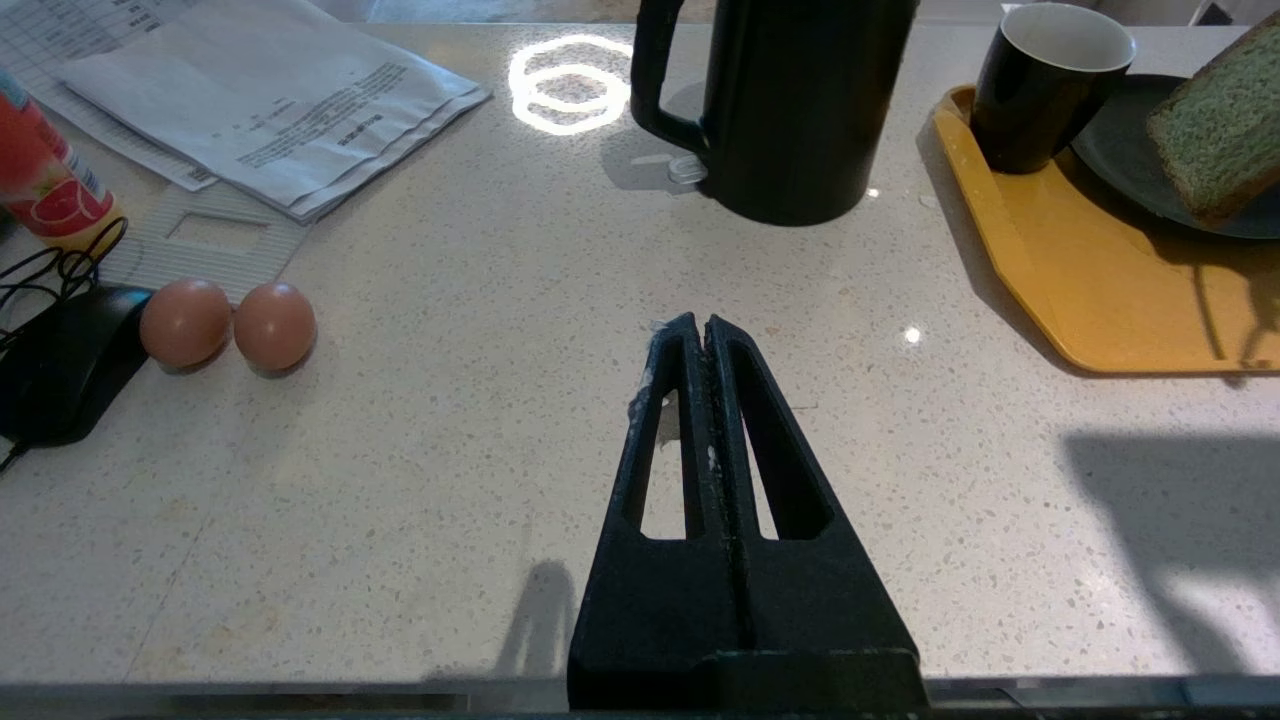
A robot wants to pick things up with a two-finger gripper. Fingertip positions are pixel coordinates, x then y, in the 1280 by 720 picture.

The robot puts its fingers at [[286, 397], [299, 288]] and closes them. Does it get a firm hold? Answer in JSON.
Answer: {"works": true}

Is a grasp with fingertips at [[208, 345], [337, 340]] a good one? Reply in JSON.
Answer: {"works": false, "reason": "blocked"}

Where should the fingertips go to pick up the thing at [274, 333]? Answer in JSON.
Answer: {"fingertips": [[221, 354], [339, 347]]}

